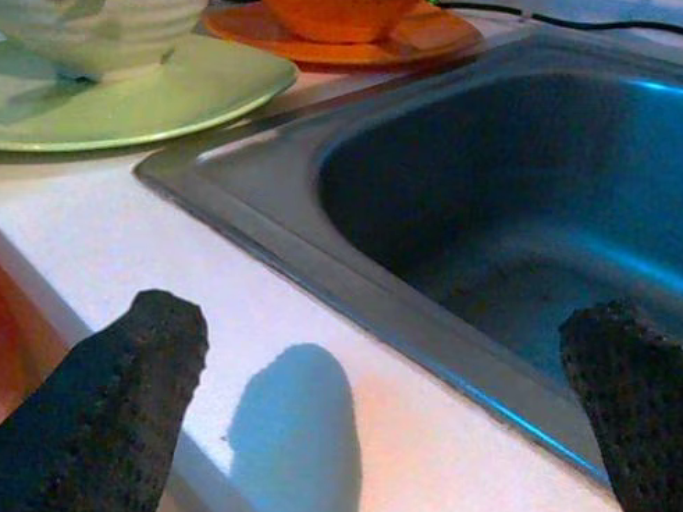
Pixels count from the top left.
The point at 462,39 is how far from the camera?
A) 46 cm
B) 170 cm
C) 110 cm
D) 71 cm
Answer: A)
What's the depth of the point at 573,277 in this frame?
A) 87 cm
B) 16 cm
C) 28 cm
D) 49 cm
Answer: D)
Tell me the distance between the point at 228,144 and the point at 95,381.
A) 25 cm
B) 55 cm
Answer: A)
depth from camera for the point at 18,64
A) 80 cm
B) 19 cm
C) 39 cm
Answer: C)
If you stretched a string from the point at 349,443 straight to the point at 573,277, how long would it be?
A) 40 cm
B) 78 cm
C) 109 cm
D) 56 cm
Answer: A)
